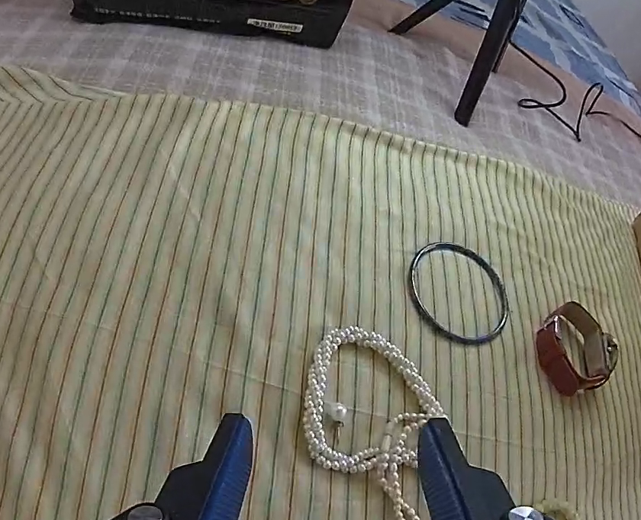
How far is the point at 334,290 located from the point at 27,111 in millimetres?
225

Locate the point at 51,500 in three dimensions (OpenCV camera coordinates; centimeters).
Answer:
(-11.3, 9.6, 15.3)

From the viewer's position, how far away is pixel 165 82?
29.9 centimetres

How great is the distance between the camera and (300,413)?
20.8cm

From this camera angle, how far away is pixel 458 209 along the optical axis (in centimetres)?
31.3

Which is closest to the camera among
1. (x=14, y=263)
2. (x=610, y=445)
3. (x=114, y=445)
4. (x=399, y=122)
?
(x=114, y=445)

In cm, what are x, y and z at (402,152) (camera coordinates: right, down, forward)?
(5.8, -7.8, 33.0)

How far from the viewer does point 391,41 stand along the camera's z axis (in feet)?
1.390

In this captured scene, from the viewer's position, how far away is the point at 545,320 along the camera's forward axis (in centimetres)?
28.1

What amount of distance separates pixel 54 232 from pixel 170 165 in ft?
0.254

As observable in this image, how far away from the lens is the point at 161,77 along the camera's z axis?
30.0 cm

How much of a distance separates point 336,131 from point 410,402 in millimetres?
186

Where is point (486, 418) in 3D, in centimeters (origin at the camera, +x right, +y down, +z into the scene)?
(9.1, 8.5, 23.5)

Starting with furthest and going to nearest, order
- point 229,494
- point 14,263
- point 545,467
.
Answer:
point 545,467
point 14,263
point 229,494

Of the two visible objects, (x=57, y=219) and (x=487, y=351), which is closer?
(x=57, y=219)

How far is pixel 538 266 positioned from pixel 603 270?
0.081 m

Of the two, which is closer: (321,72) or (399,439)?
(399,439)

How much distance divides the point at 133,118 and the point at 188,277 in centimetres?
11.7

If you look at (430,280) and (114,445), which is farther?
(430,280)

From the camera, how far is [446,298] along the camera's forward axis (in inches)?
10.63

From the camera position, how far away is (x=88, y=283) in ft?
0.682

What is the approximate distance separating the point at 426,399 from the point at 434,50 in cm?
35.8

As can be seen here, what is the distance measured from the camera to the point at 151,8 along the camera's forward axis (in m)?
0.323
